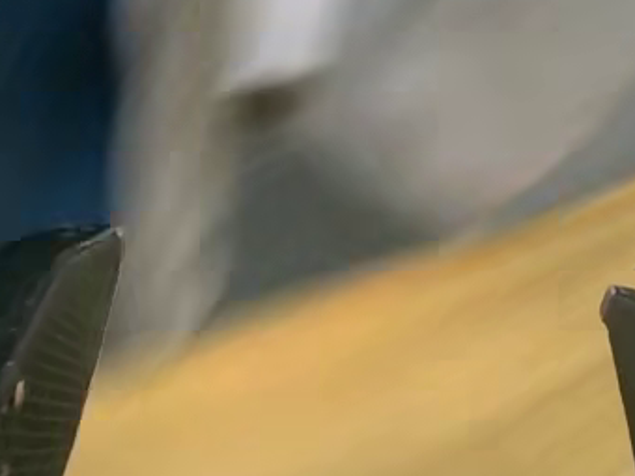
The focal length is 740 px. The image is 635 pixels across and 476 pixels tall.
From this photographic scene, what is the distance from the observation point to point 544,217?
0.325m

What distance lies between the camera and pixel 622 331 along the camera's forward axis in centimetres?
9.8

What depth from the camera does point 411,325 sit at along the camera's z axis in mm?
276

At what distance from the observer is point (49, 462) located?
0.074 meters

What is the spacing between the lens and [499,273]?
11.80 inches
